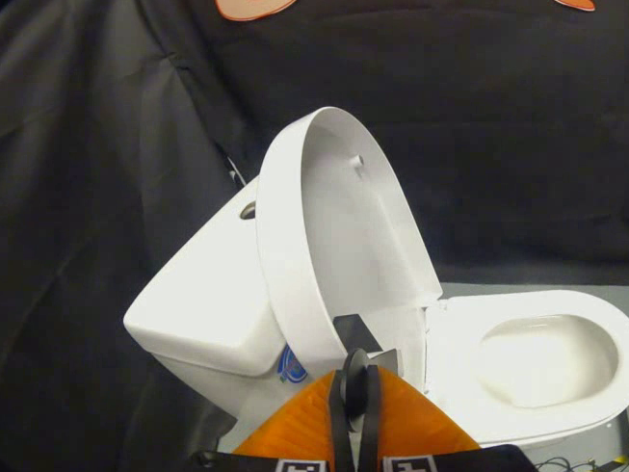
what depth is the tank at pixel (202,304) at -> 19.7 centimeters
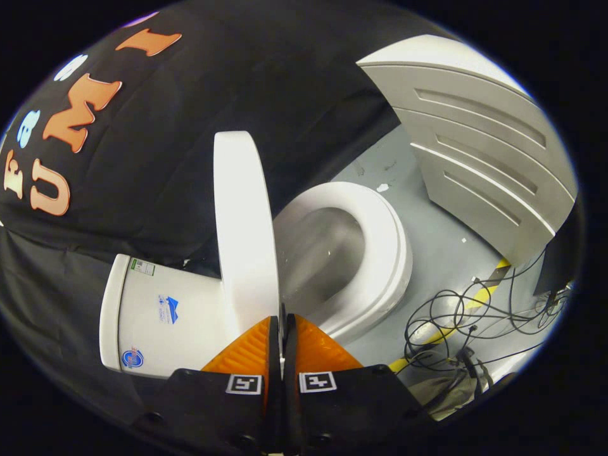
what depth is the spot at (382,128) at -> 93.4 centimeters
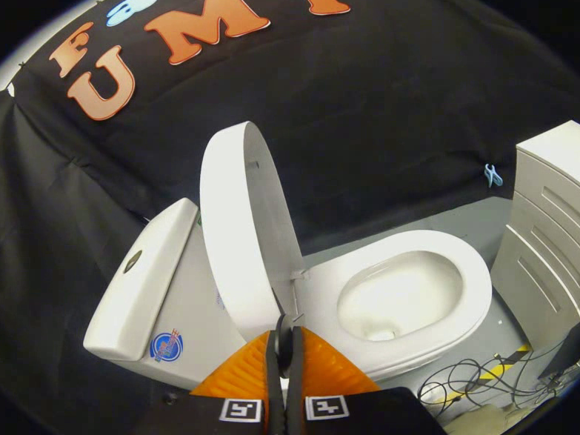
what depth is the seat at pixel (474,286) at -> 31.2 centimeters
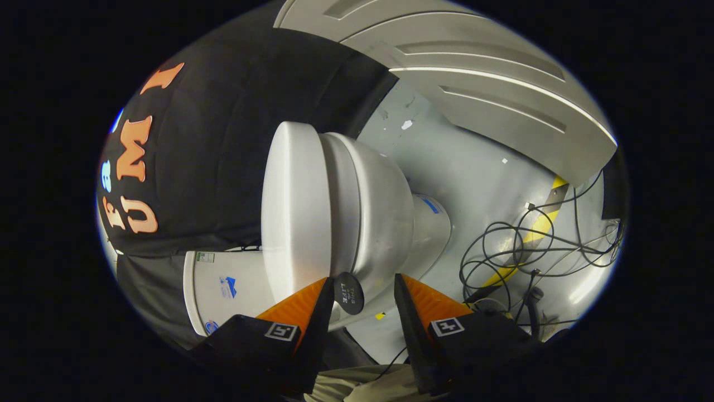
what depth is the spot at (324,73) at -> 47.2 centimeters
